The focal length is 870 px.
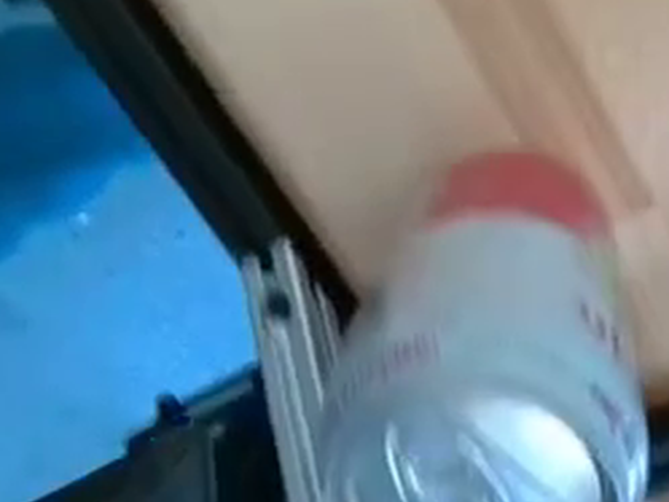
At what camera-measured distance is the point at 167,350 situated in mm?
1235

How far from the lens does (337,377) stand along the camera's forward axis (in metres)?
0.174

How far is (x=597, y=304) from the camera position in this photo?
0.171m

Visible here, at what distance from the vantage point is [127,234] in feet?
3.834

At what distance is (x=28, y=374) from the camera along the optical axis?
1305 mm

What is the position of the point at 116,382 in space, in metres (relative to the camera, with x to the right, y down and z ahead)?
(-0.303, 0.189, 1.280)

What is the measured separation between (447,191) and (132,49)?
97 mm

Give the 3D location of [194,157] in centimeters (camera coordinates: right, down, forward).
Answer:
(-4.0, -2.7, 27.1)

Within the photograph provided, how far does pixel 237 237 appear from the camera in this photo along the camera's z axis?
11.00 inches

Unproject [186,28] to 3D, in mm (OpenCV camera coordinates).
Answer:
(-41, -64, 266)

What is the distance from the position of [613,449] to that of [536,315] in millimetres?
28

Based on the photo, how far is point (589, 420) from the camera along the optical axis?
0.148m

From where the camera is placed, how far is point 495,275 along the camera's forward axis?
174 mm

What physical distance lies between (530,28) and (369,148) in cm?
5.9

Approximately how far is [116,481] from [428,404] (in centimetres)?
7.6

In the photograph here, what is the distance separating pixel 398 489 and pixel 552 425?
1.21 inches

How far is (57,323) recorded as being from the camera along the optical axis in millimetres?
1256
